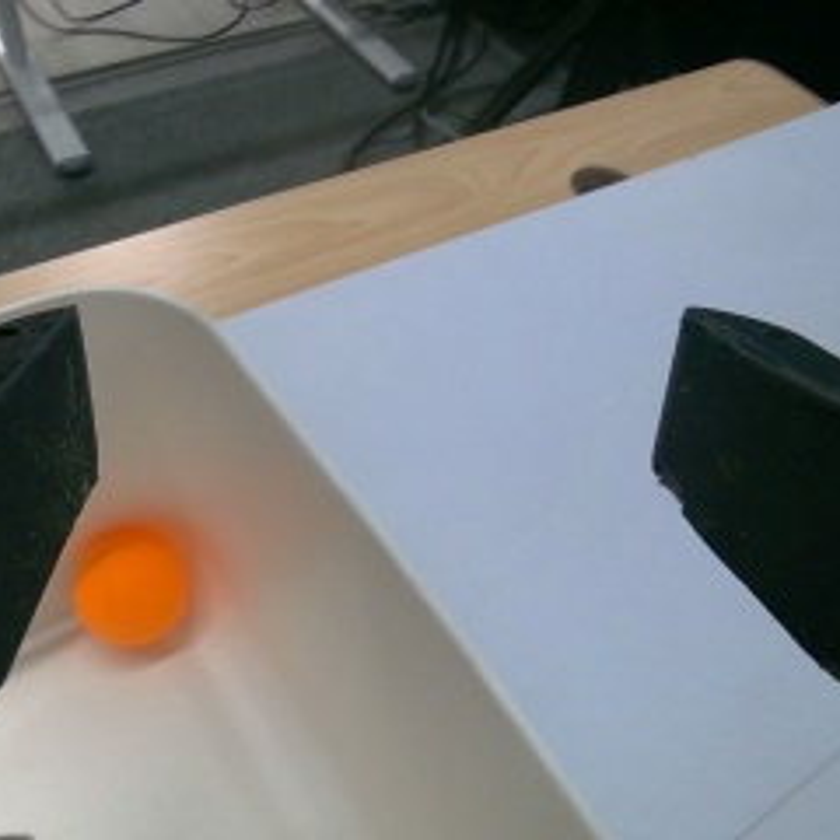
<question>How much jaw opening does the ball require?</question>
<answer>3.8 cm</answer>
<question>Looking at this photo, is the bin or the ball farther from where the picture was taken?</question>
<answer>the ball</answer>
